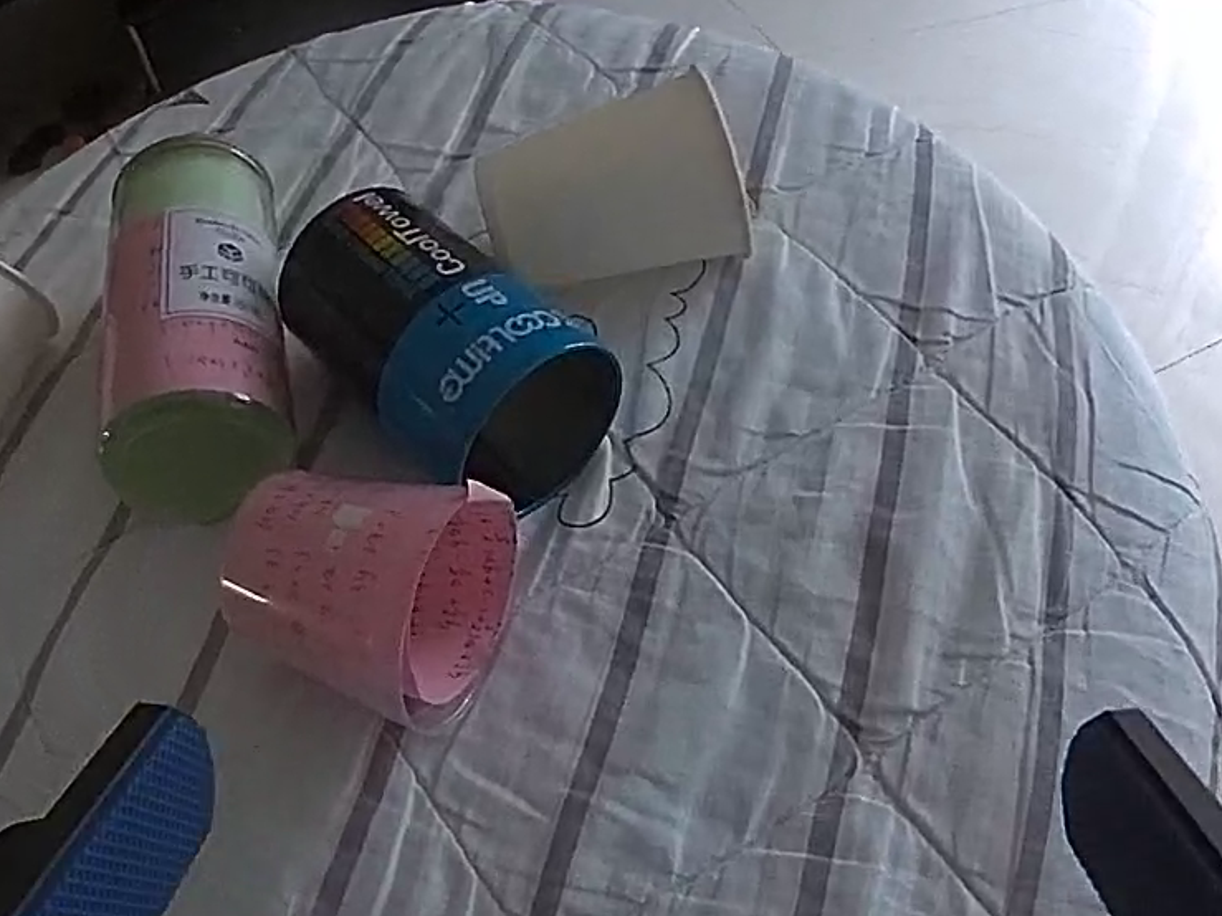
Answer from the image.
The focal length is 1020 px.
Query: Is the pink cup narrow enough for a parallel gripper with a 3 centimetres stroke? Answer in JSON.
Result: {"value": false}
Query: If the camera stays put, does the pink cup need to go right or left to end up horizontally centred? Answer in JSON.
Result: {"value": "right"}
